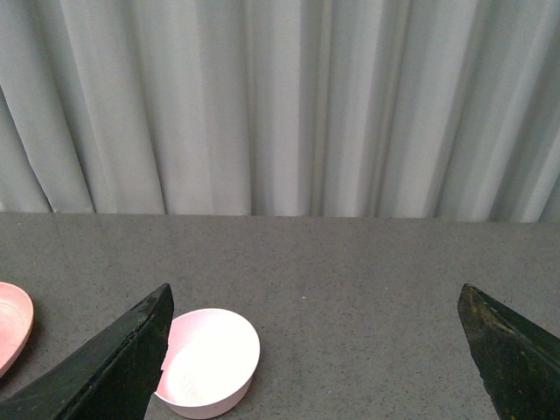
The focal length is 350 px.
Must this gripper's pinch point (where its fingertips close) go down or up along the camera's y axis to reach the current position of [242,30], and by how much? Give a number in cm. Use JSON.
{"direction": "up", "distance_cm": 31.6}

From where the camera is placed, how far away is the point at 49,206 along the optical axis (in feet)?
2.314

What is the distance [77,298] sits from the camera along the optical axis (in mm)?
503

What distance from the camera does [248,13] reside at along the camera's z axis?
54.2cm

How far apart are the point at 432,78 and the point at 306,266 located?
1.253 feet

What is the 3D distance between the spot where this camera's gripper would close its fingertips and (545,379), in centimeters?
5.6

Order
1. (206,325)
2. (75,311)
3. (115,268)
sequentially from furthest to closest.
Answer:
(115,268)
(75,311)
(206,325)

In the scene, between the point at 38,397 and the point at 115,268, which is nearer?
the point at 38,397

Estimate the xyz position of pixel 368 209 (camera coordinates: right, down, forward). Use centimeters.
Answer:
(18.7, -1.0, 73.7)

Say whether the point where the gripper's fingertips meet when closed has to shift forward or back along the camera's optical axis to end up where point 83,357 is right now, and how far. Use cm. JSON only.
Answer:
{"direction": "back", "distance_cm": 3.1}

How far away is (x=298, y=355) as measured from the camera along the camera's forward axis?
16.68 inches

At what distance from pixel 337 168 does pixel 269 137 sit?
0.146 meters

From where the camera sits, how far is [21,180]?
66.7cm

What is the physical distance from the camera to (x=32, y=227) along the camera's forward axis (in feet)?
2.166

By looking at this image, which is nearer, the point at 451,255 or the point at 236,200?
the point at 451,255

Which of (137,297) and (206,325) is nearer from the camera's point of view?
(206,325)

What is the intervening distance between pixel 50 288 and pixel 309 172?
1.560ft

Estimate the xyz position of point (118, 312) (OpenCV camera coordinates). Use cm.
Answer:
(-22.4, 13.7, 48.0)

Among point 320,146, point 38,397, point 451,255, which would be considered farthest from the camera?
point 320,146

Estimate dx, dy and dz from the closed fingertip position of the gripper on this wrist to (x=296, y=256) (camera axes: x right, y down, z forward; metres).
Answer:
(0.019, 0.049, 0.488)

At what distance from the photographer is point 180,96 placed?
58.7 centimetres

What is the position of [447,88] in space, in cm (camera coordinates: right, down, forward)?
(28.1, -21.1, 58.1)

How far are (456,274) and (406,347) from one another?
0.189m

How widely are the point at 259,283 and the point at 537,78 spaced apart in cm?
56.2

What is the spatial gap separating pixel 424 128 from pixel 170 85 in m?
0.453

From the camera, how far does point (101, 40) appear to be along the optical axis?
0.525 m

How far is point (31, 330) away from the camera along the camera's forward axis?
1.485 feet
